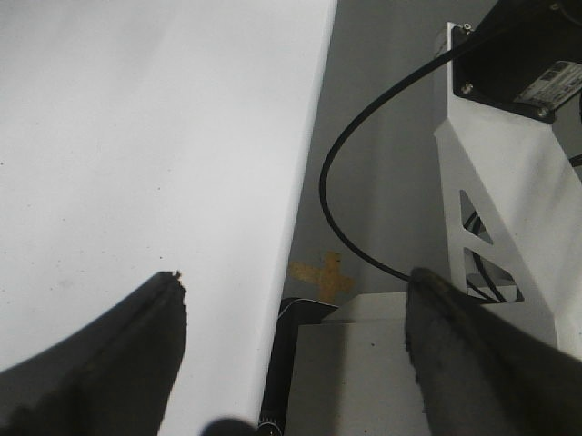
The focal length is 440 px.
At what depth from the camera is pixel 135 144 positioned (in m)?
0.271

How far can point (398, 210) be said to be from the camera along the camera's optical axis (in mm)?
1200

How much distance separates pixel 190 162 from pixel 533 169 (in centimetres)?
27.2

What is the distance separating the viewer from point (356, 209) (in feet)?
3.841

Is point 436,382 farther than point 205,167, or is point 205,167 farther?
point 205,167

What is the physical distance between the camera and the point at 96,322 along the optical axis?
0.086 m

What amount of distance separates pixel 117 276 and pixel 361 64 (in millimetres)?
1276

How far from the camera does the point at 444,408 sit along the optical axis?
3.68 inches

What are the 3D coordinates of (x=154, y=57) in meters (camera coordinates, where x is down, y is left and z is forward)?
(-0.095, 0.093, 0.304)

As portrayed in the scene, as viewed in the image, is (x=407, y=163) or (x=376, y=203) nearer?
(x=376, y=203)

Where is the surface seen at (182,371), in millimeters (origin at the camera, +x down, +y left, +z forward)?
(86, 54, 222)

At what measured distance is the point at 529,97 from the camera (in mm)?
359

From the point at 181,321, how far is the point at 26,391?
49mm

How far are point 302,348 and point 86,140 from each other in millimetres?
623

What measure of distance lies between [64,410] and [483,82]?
367mm

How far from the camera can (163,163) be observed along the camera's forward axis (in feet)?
0.885

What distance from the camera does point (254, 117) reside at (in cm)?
30.4

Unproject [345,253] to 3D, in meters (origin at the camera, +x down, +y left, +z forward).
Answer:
(0.142, -0.135, 1.125)

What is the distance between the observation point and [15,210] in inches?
9.25

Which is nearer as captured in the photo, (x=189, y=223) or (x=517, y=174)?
(x=189, y=223)

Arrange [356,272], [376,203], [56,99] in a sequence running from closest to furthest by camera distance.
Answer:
1. [56,99]
2. [356,272]
3. [376,203]

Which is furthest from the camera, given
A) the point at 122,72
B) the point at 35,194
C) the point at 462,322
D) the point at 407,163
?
the point at 407,163

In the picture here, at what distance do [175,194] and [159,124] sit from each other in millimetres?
50
